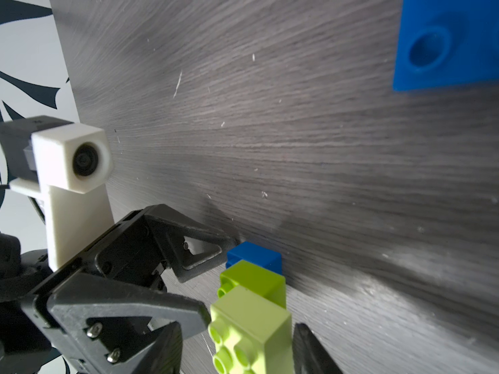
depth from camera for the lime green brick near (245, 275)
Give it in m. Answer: 0.125 m
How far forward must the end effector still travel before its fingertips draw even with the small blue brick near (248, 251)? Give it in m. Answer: 0.059 m
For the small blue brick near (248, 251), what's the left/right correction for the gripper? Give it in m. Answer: right: 0.002 m
